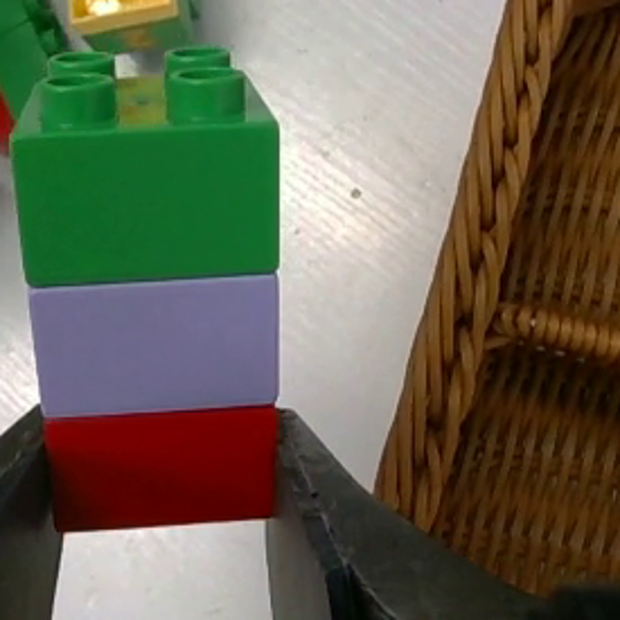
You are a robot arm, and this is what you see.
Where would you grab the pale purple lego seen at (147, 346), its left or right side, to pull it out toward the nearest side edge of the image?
left
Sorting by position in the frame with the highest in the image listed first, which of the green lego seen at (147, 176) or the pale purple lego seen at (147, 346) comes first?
the green lego
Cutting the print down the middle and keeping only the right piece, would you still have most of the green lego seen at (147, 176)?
no
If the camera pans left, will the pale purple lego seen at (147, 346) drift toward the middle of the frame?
yes
